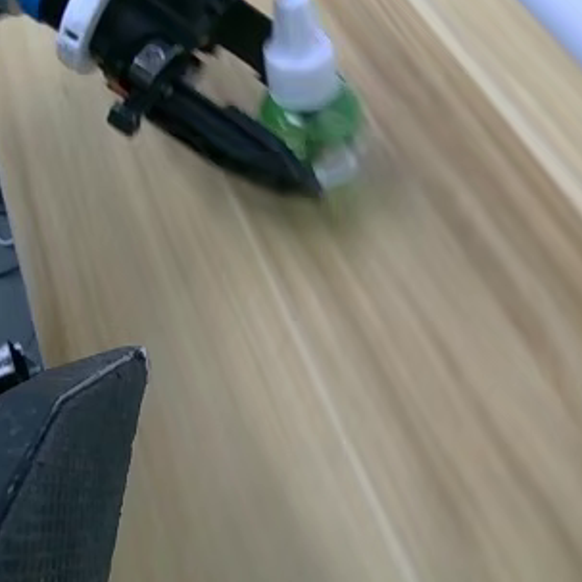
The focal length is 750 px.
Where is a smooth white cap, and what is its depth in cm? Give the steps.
Position in the image: (300, 58)
Opposite edges: (266, 56), (331, 45)
Apparent size = √((331 − 266)² + (56 − 45)²) = 66 px
Actual size ≈ 2.5 cm
Depth = focal length × actual size ÷ apparent size = 750 × 2.5 ÷ 66 = 28.4 cm
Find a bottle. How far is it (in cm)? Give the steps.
Position in the image: (314, 108)
Opposite edges: (272, 32), (345, 183)
Apparent size = √((345 − 272)² + (183 − 32)²) = 168 px
Actual size ≈ 7.2 cm
Depth = focal length × actual size ÷ apparent size = 750 × 7.2 ÷ 168 = 32.1 cm
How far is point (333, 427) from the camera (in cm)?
27.0
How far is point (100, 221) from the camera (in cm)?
33.1
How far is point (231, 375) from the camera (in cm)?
28.4
